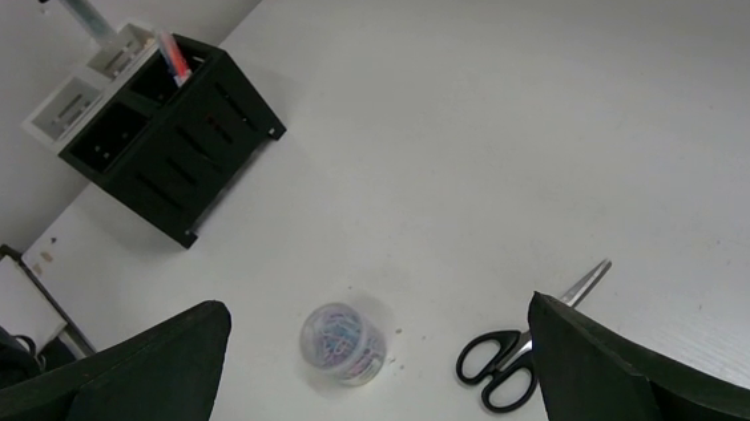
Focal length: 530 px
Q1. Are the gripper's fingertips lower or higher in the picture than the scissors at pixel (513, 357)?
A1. higher

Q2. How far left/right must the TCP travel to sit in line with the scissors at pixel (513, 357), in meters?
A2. right 0.099

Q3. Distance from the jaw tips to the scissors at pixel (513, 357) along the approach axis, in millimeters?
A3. 116

